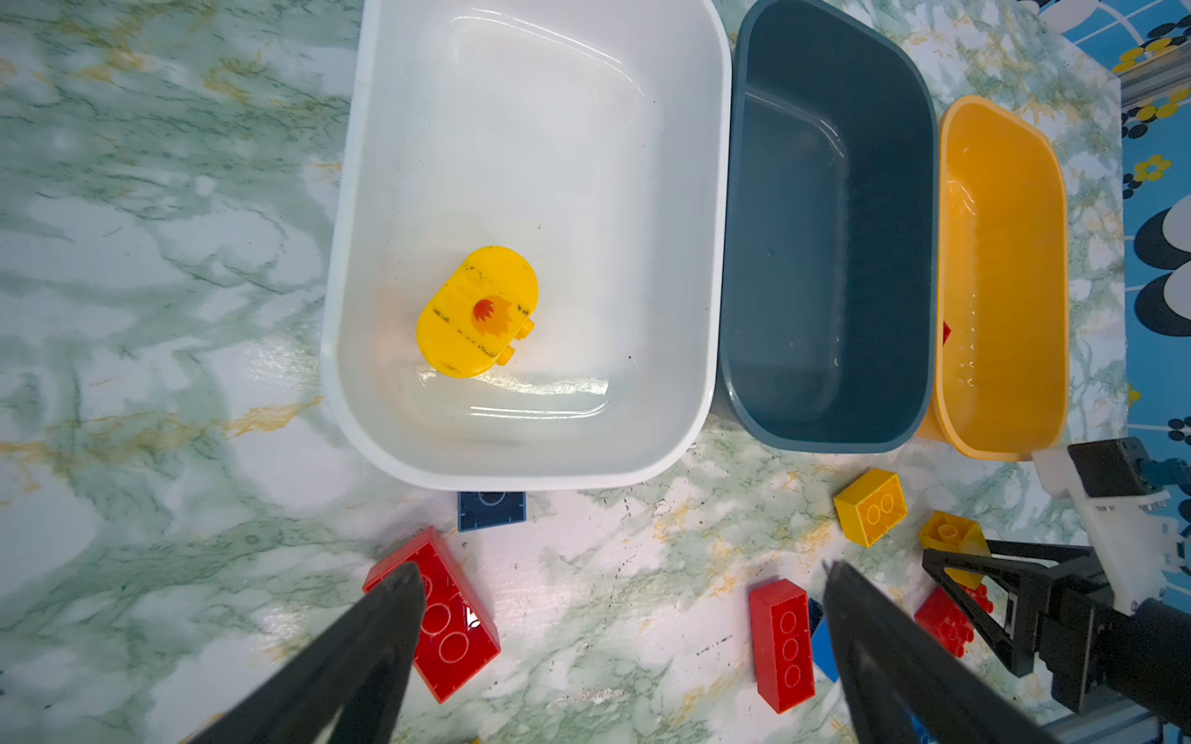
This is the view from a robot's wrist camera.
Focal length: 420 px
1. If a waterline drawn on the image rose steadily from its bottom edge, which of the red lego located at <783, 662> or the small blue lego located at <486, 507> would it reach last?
the small blue lego
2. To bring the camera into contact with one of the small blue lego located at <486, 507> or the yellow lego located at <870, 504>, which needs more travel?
the yellow lego
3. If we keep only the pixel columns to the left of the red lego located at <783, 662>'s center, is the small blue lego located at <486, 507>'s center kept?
yes
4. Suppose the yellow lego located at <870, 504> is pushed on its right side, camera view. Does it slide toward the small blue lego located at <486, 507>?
yes
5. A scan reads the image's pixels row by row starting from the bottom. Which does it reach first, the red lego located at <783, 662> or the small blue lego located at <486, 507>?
the red lego
